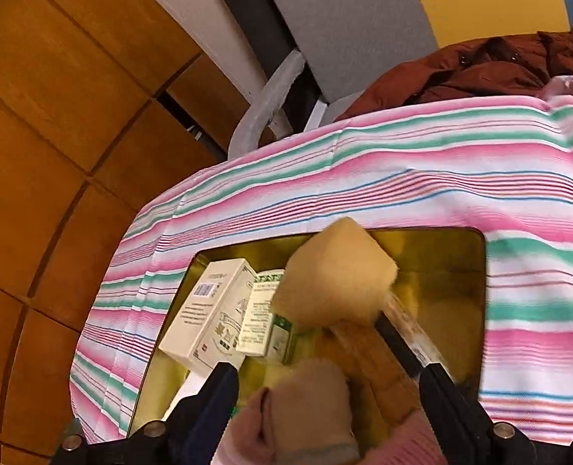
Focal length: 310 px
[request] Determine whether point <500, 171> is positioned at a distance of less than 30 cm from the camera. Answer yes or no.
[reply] Yes
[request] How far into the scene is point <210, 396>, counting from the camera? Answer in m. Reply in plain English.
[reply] From the viewpoint of this photo, point <210, 396> is 0.083 m away.
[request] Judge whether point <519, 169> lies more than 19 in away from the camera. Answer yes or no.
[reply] No
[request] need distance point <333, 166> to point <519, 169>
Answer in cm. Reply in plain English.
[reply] The distance from point <333, 166> to point <519, 169> is 19.3 cm.
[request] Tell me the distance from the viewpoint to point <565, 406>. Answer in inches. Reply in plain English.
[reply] Seen from the camera, point <565, 406> lies at a depth of 3.7 in.
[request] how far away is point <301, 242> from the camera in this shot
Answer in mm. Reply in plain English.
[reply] Point <301, 242> sits 233 mm from the camera.
